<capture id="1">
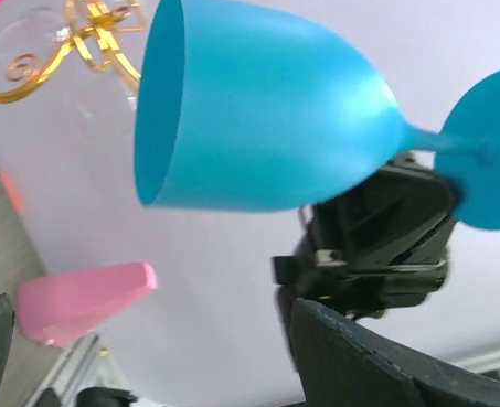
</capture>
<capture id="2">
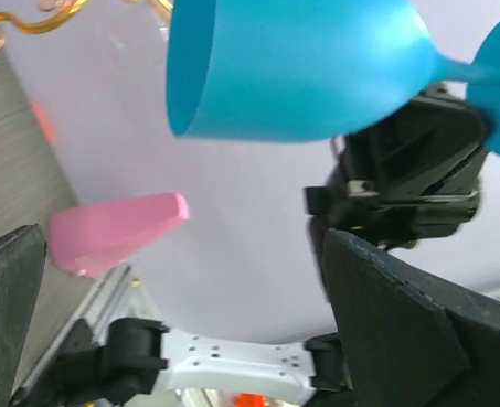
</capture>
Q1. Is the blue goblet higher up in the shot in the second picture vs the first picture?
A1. yes

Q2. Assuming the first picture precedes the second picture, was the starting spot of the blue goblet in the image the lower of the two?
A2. yes

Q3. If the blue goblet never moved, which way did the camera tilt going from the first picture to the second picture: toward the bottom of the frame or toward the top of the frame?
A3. toward the bottom of the frame

